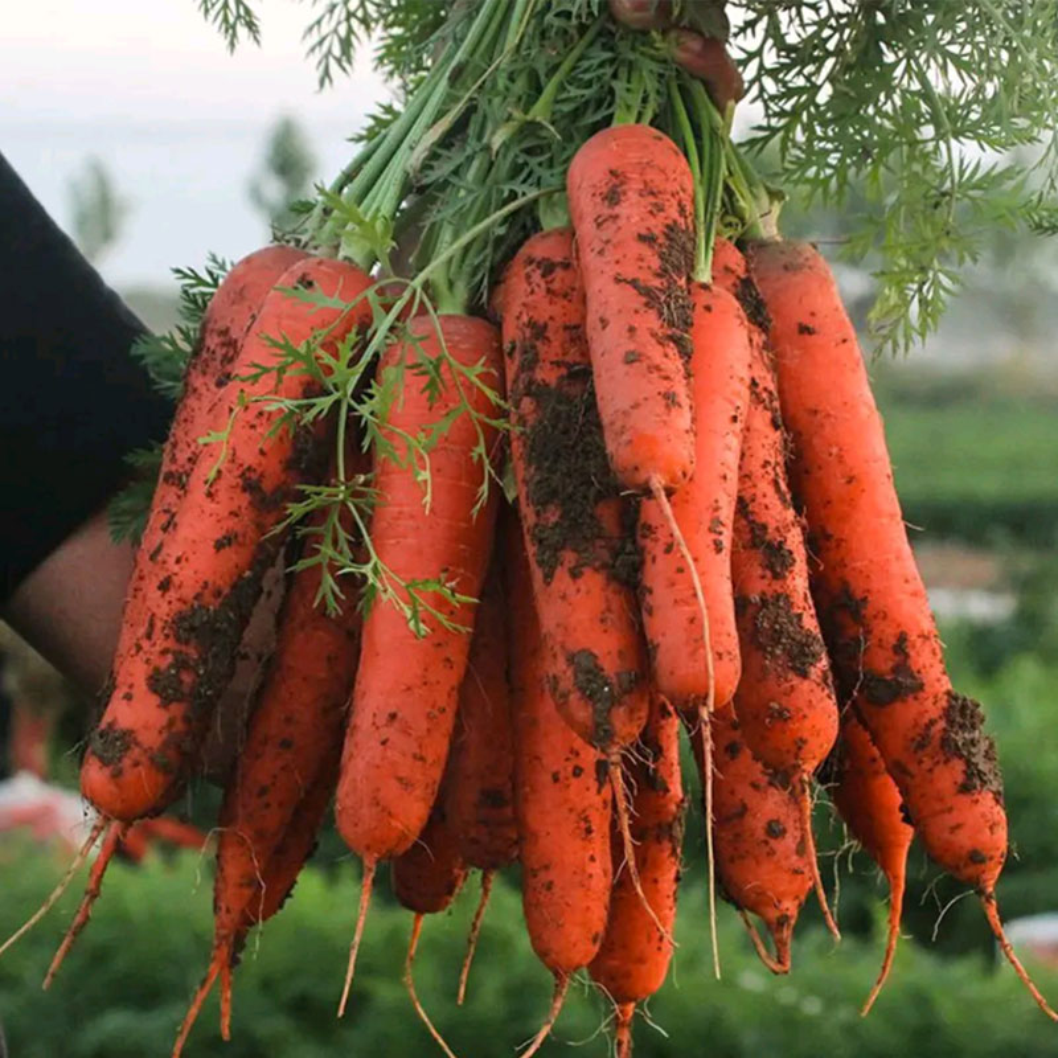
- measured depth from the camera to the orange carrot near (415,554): 73.9 cm
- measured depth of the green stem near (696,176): 74.9 cm
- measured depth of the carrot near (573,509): 70.0 cm
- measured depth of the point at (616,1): 74.1 cm
